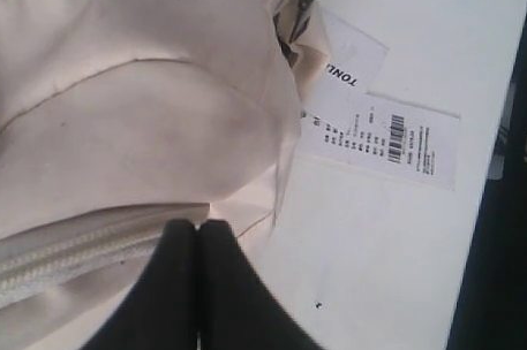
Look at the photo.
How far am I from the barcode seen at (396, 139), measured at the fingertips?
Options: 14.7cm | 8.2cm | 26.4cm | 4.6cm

26.4cm

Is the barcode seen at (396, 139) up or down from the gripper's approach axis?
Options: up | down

down

